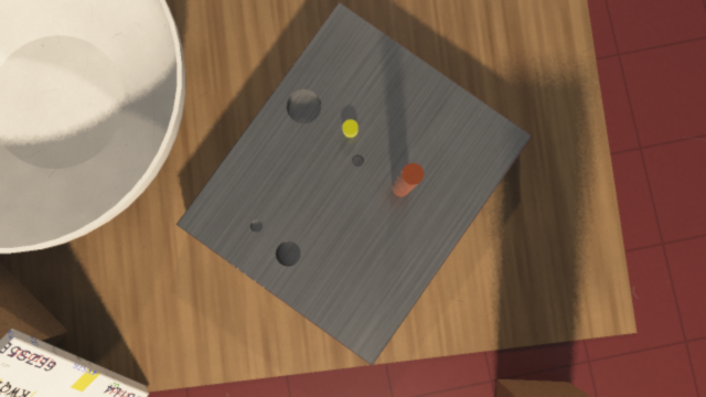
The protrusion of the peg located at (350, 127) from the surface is 0.7 centimeters.
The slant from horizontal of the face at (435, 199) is 0°.
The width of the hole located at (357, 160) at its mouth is 0.5 centimeters.
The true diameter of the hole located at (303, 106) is 1.6 centimeters.
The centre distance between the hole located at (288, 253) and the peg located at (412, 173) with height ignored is 5.9 centimeters.
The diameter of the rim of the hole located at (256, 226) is 0.6 centimeters.
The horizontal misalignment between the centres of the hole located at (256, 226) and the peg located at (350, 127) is 6.1 centimeters.
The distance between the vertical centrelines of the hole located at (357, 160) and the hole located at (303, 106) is 3.5 centimeters.
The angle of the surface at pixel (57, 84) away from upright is 90°.
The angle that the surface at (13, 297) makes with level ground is 90°.
